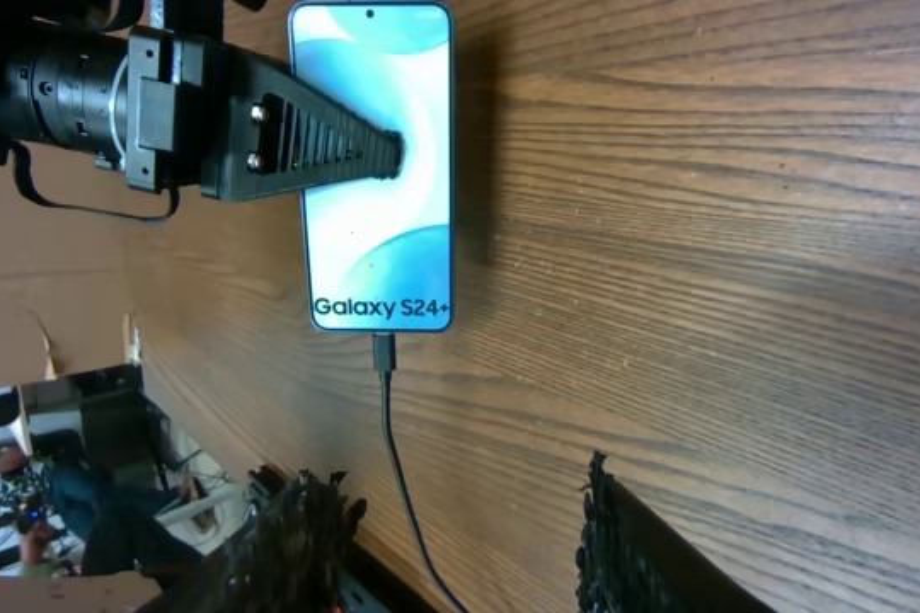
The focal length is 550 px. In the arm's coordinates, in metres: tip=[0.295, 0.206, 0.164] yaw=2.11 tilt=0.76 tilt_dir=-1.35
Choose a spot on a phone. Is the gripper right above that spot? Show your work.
Phone: at (373, 58)
Spot straight below the gripper: (762, 325)
Offset right in the image ≈ -0.154 m
Offset up in the image ≈ 0.111 m
Image right, in the arm's axes = (cos(yaw), sin(yaw)) = (cos(2.11), sin(2.11)) = (-0.513, 0.858)
Image up, in the arm's axes = (-sin(yaw), cos(yaw)) = (-0.858, -0.513)
Move = offset right × image right + offset up × image up = -0.154 × (-0.513, 0.858) + 0.111 × (-0.858, -0.513) = (-0.016, -0.189) m
Goal = tip + move = (0.295, 0.206) + (-0.016, -0.189) = (0.279, 0.017) m
Length of the move = √((-0.016)² + (-0.189)²) = 0.190 m
Lined up (within 0.02 m)? 0.190 ≥ 0.02, so no
